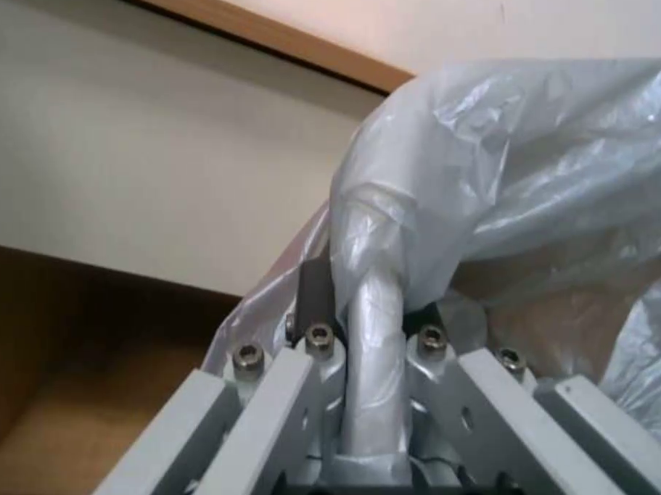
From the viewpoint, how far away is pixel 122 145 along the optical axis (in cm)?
21.6

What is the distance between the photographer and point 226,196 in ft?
0.769

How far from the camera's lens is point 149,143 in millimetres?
221

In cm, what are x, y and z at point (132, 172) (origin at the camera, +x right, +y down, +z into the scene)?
(-12.4, -3.5, 21.7)

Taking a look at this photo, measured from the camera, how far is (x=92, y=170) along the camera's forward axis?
21.3cm

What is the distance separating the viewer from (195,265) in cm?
23.2

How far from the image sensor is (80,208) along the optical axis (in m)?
0.216

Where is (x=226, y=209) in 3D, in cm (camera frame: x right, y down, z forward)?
(-6.9, -1.9, 23.4)

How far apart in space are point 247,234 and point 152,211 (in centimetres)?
6.0

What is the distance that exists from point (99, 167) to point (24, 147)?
39mm

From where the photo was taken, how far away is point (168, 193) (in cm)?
22.4

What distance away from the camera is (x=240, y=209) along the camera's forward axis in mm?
236

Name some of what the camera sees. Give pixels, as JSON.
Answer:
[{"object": "garbage bag", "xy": [501, 149]}]
